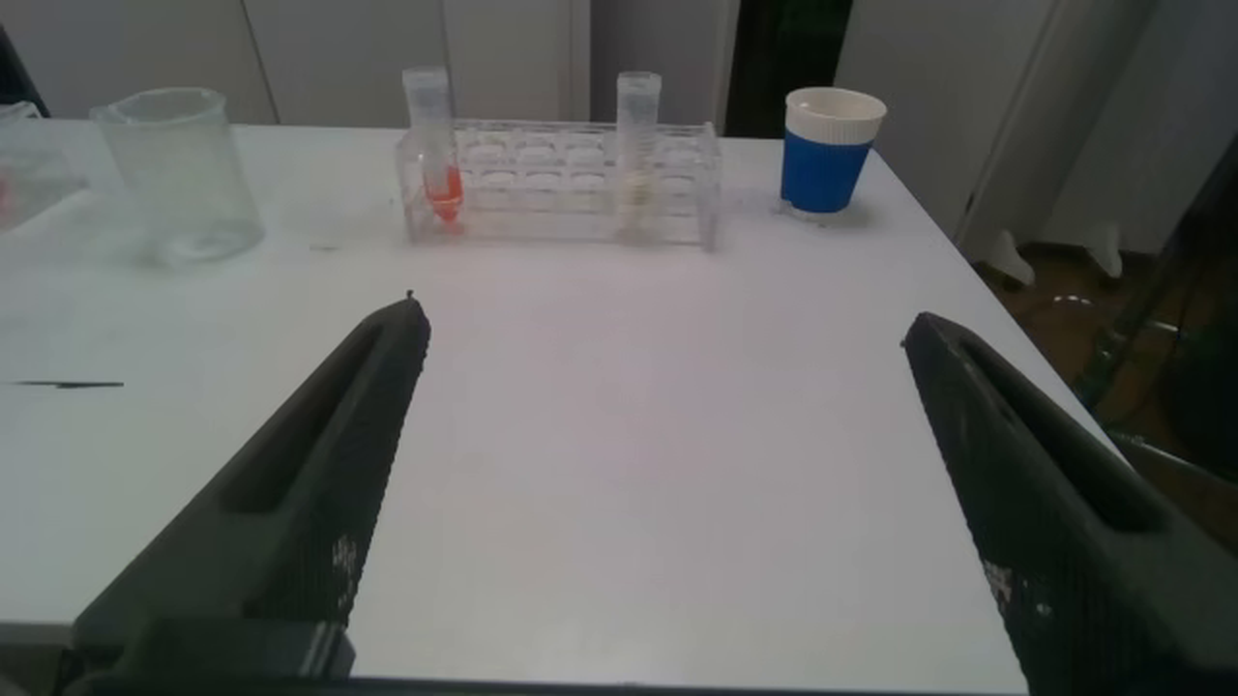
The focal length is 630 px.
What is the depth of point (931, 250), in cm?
49.1
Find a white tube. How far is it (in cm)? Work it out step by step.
Location: (635, 132)
Opposite edges: (634, 242), (639, 72)
Span in the image = sqrt((639 - 634)^2 + (242 - 72)^2) = 170 px
Actual span ≈ 12.1 cm
Distance from the camera = focal length * actual span / span in the image = 630 * 12.1 / 170 = 44.8 cm
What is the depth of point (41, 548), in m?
0.275
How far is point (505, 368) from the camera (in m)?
0.374
